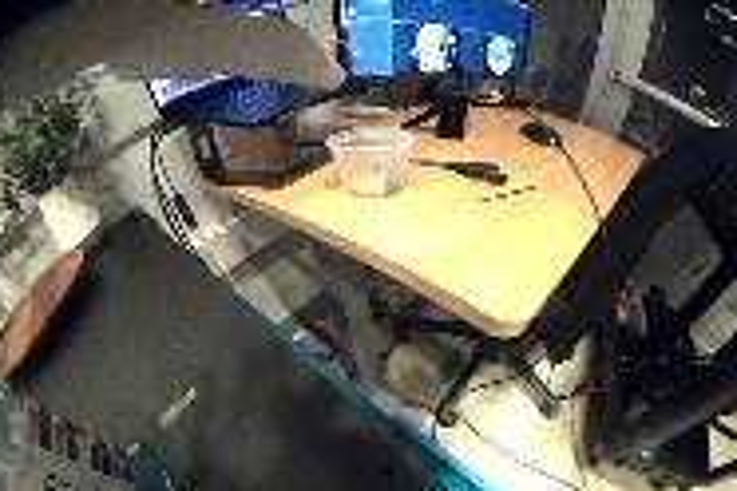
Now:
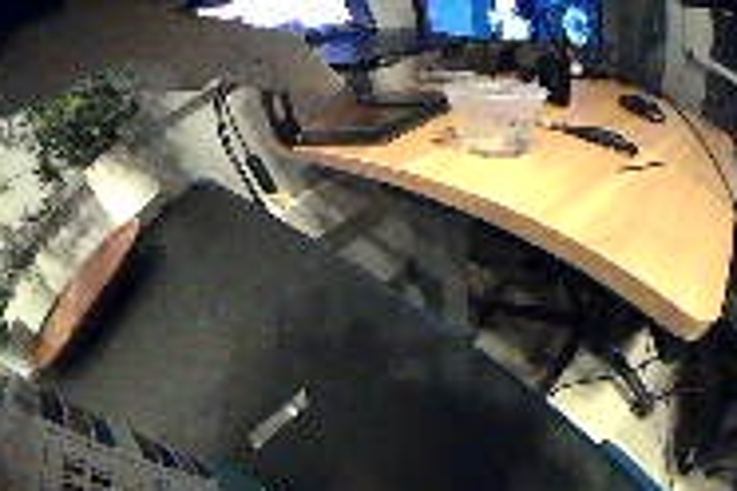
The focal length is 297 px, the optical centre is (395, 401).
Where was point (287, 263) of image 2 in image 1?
[192, 296]
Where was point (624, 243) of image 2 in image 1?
[460, 267]
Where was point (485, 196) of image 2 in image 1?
[348, 233]
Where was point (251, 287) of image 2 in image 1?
[165, 315]
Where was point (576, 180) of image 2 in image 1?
[437, 212]
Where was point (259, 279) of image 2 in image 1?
[171, 308]
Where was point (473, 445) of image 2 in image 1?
[297, 421]
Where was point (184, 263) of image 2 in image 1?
[115, 291]
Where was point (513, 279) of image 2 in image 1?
hidden
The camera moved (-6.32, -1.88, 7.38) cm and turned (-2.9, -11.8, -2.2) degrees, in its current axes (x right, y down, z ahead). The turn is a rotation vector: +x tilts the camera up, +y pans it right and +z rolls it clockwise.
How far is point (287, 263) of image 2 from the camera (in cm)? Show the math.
Same point in image 1: (192, 296)
Lens distortion: too large to triangulate
Estimated depth ~ 22.4 cm
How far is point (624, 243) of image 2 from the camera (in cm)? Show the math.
Same point in image 1: (460, 267)
Lens distortion: too large to triangulate
Estimated depth ~ 18.4 cm
